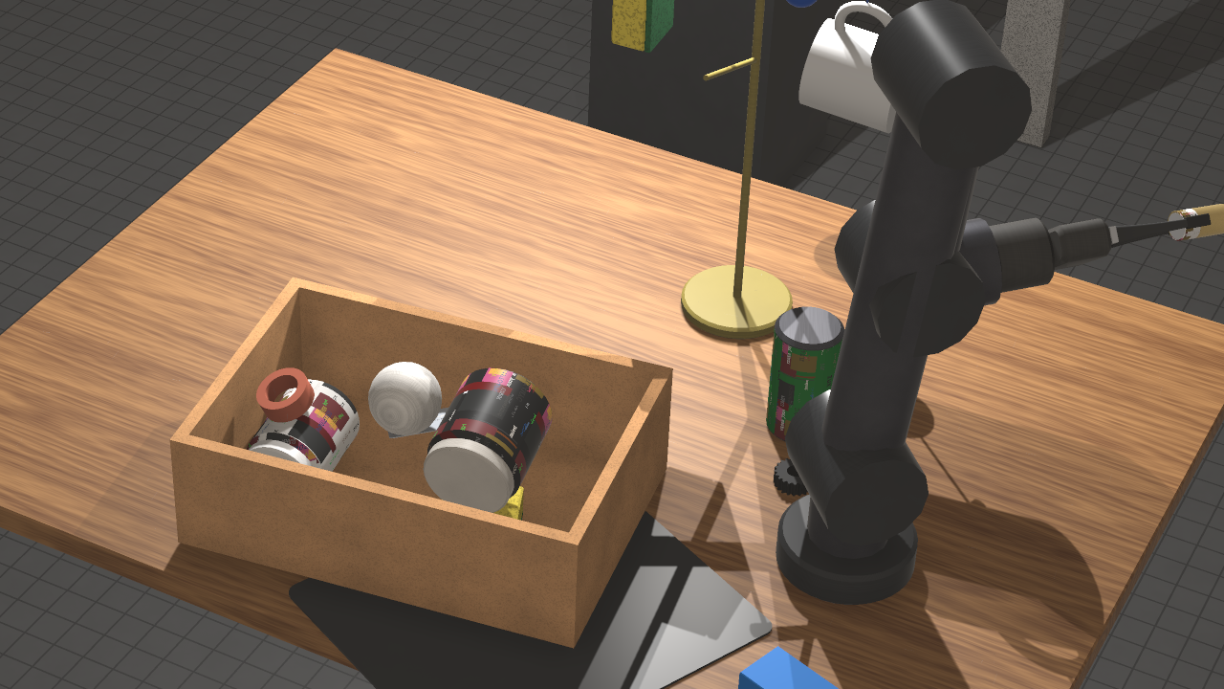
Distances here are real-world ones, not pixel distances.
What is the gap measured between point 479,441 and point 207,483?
249 mm

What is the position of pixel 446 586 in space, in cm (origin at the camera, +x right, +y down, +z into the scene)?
(-14.5, 21.1, 238.8)

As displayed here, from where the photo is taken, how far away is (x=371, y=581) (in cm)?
241.6

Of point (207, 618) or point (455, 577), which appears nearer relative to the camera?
point (455, 577)

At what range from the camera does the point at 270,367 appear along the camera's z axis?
8.388 feet

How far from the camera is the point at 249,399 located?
252.4cm

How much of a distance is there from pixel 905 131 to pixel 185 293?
2.923ft

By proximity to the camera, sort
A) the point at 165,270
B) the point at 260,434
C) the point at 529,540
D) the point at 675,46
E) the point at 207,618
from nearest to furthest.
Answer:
the point at 529,540
the point at 260,434
the point at 165,270
the point at 207,618
the point at 675,46

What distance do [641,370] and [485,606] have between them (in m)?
0.272

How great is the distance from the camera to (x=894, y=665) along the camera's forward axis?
2.381 metres

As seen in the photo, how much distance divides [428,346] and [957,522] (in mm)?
520

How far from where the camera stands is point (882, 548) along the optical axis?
244.8 cm

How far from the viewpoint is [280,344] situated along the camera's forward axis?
2.569 meters

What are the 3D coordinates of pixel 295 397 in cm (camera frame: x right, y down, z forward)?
(-28.6, 4.8, 247.3)

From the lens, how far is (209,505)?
7.968ft

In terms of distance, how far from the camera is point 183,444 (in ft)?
7.857

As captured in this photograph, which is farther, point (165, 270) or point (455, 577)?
point (165, 270)

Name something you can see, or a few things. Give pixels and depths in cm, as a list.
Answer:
- battery [1199, 231]: 234.9 cm
